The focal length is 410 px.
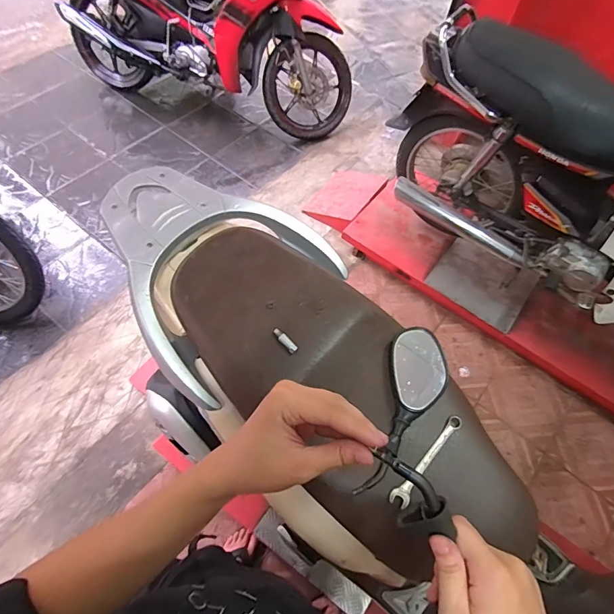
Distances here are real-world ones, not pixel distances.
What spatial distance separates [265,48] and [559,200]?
5.419 ft

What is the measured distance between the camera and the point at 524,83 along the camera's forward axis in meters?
1.181

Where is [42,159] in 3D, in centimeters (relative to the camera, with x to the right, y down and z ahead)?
(-142.1, -79.2, 224.4)

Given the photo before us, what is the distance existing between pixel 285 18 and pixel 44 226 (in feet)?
5.254

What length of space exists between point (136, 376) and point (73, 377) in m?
0.248

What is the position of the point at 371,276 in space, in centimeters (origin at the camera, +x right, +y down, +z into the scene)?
(29.8, -13.8, 186.0)

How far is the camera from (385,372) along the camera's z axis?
669mm

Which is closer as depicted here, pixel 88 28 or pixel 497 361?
pixel 497 361

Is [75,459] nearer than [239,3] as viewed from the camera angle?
Yes

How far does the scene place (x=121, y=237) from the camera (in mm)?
690

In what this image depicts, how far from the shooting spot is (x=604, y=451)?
1514mm

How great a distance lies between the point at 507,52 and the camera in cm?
116.2

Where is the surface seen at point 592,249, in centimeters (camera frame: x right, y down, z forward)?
(99.1, -19.7, 138.1)

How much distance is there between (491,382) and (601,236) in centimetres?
67.0

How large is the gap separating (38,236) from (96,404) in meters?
1.068

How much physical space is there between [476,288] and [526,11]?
51.79 inches

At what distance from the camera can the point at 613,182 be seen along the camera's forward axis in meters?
1.235

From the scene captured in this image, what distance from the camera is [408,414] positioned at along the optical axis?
0.636 m

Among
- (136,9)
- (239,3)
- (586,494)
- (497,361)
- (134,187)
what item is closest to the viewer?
(134,187)

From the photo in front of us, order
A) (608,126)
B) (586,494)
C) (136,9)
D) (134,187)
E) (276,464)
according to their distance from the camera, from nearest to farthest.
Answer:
(276,464) < (134,187) < (608,126) < (586,494) < (136,9)

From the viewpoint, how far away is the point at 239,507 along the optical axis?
133.0 centimetres

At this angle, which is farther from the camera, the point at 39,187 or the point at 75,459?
the point at 39,187

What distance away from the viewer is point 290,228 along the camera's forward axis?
0.794 meters
